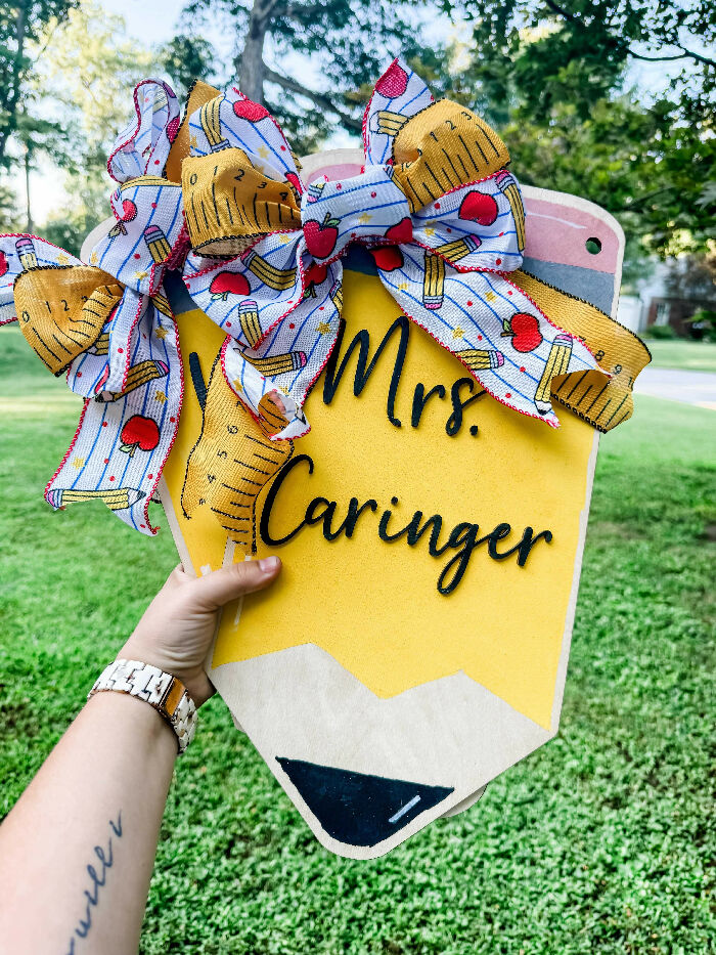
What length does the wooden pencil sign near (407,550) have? approximately 393 mm
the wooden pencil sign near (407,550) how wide approximately 244 mm
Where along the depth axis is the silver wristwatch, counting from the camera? approximately 556 mm
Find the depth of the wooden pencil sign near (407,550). approximately 539 mm
